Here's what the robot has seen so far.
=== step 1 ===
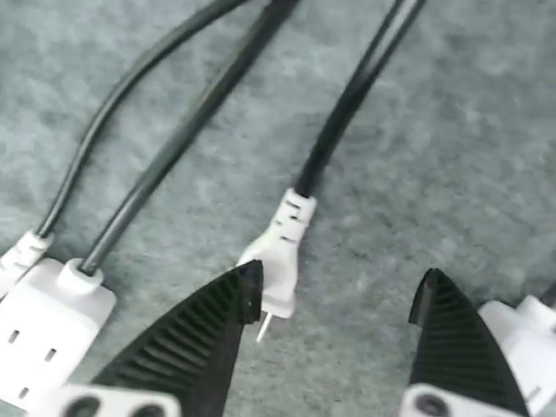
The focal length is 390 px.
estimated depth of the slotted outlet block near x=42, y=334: 119 millimetres
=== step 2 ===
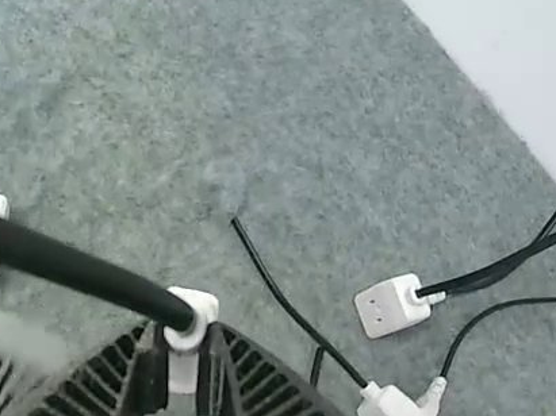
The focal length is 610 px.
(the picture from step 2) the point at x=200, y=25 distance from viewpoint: 449 millimetres
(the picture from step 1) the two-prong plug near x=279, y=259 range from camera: 123 millimetres
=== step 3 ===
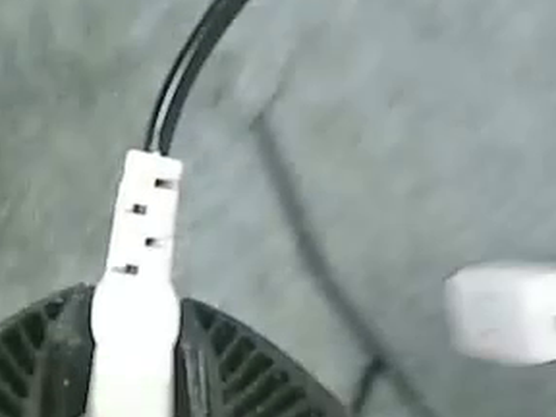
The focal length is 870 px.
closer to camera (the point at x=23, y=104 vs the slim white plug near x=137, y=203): the slim white plug near x=137, y=203
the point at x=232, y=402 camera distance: 106 millimetres
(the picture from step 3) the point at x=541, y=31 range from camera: 356 millimetres
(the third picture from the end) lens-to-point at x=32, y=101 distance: 110 millimetres
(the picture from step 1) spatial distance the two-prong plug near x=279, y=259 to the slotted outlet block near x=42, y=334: 75 millimetres
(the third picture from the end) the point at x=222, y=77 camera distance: 107 millimetres
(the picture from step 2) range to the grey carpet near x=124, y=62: 415 millimetres
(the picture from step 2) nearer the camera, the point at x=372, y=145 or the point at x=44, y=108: the point at x=44, y=108
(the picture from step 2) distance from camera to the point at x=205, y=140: 413 millimetres
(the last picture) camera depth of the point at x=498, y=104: 350 millimetres
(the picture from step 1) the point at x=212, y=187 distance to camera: 119 millimetres
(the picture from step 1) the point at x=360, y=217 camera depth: 122 millimetres
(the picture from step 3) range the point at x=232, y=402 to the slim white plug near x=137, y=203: 37 millimetres
